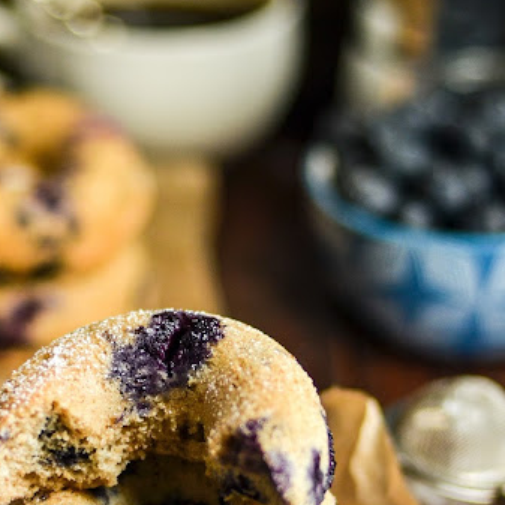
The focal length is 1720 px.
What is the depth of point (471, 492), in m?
0.431
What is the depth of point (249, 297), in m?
0.520
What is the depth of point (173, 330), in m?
0.378
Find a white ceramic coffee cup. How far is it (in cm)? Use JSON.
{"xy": [143, 60], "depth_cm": 53.9}
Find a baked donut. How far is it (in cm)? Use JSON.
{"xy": [161, 412], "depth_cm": 37.4}
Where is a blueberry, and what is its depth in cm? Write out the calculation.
Pixel: (457, 189)
Endpoints: (435, 206), (486, 168)
Apparent span = sqrt((486 - 435)^2 + (206 - 168)^2) = 64 px
True span: about 1.7 cm
Distance = focal length * true span / apparent span = 1720 * 1.7 / 64 = 45.7 cm
